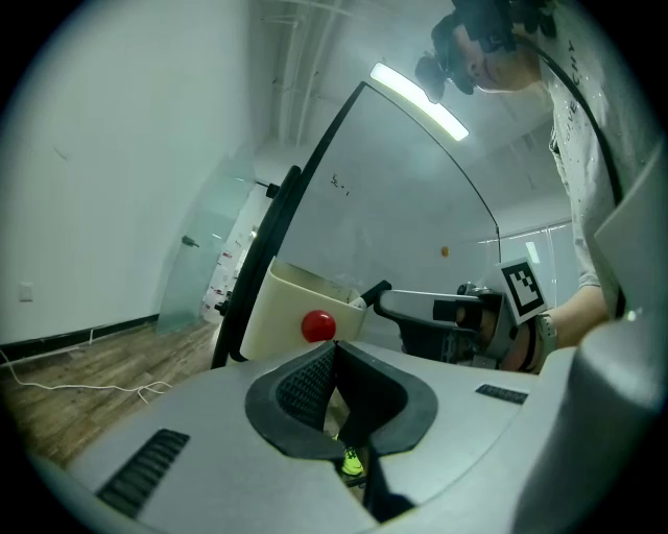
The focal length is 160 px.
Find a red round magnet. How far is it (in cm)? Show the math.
Location: (317, 328)
Endpoints: (301, 326), (335, 326)
Span in pixels = 335 - 301 = 34 px
Actual span ~ 3.1 cm
Depth = focal length * actual span / span in pixels = 160 * 3.1 / 34 = 14.6 cm
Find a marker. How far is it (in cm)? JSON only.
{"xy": [376, 291], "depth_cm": 18.3}
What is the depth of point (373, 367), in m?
0.07
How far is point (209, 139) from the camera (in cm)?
106.7
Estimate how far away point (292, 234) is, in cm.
25.3
